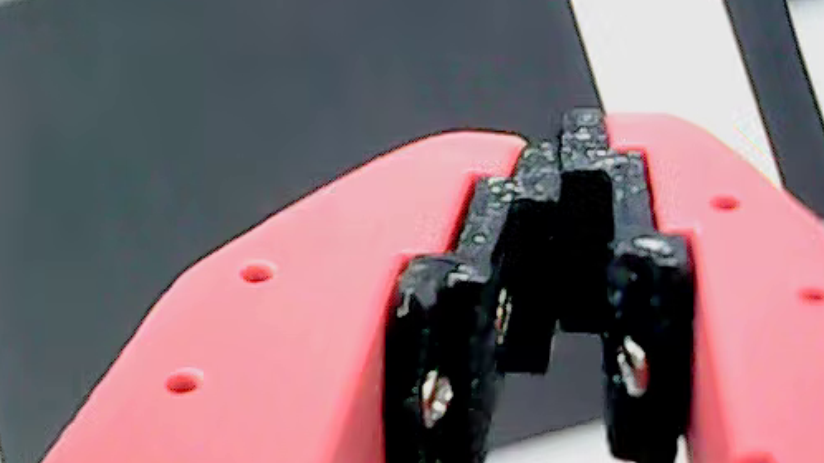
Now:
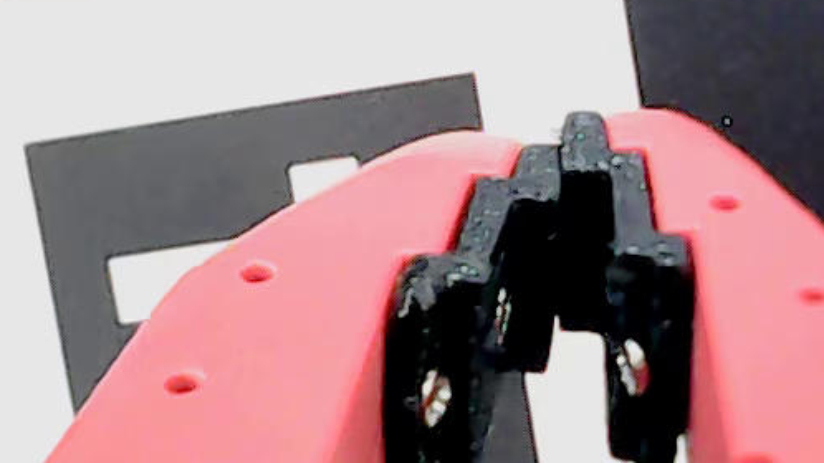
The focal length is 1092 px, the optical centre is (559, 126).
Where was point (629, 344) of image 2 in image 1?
on the gripper
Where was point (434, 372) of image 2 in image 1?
on the gripper
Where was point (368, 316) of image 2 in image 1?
on the gripper
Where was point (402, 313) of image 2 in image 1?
on the gripper
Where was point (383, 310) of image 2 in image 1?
on the gripper
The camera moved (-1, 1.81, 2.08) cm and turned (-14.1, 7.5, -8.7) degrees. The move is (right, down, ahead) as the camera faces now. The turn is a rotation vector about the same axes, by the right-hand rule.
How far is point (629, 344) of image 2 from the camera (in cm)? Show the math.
In image 1: it moves with the camera, so can't triangulate
Estimated depth: about 9.8 cm
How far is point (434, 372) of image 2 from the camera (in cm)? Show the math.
In image 1: it moves with the camera, so can't triangulate
Estimated depth: about 9.1 cm
